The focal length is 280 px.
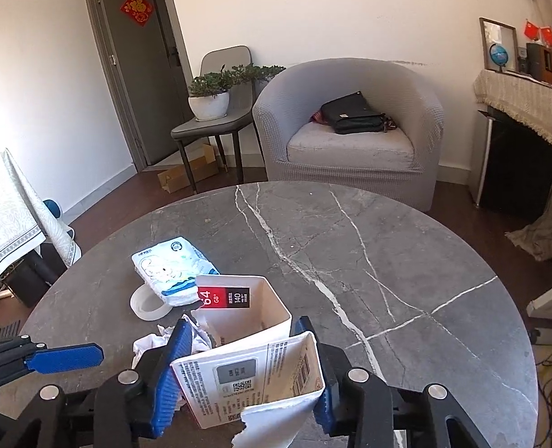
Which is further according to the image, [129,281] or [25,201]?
[25,201]

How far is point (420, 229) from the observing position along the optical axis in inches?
10.20

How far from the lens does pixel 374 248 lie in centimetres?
24.5

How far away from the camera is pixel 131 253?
0.943 feet

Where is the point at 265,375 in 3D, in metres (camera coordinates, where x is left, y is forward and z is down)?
(0.003, 0.093, 0.057)

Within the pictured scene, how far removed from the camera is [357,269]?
225 millimetres

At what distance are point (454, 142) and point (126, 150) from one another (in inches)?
97.01

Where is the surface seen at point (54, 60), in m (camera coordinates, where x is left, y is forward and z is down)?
(1.569, 1.294, -1.307)

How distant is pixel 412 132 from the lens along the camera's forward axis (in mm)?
904

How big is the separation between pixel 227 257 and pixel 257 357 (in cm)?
17.9

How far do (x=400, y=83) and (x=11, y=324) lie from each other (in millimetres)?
2153

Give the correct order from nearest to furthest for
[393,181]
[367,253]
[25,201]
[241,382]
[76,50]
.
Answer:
[241,382] → [367,253] → [25,201] → [393,181] → [76,50]

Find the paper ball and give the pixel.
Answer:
(161, 338)

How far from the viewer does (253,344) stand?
0.086 m

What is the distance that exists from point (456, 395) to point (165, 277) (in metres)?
0.228

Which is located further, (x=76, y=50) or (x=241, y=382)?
(x=76, y=50)

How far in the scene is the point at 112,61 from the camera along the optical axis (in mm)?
1747

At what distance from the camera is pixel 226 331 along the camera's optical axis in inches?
4.89
